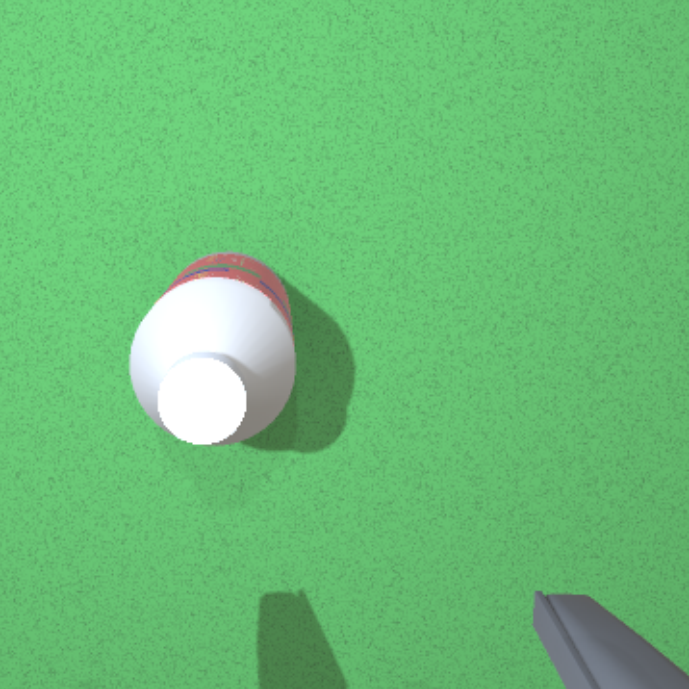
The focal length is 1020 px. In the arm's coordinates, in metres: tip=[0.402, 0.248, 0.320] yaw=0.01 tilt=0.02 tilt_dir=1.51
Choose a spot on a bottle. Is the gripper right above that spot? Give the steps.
Bottle: pixel (216, 333)
Going straight down, the gripper lands at: (236, 334)
Gap right in the picture ≈ -0.007 m
Gap up in the picture ≈ 0.000 m
Picture right, in the arm's axes = (cos(yaw), sin(yaw)) = (cos(0.01), sin(0.01)) = (1.000, 0.010)
Picture up, in the arm's axes = (-sin(yaw), cos(yaw)) = (-0.010, 1.000)
Move = gap right × picture right + gap up × picture up = -0.007 × (1.000, 0.010) + 0.000 × (-0.010, 1.000) = (-0.007, 0.000) m
New position = tip + move = (0.402, 0.248) + (-0.007, 0.000) = (0.395, 0.248) m
Distance to move = √((-0.007)² + 0.000²) = 0.007 m
Lined up (within 0.02 m)? 0.007 < 0.02, so yes
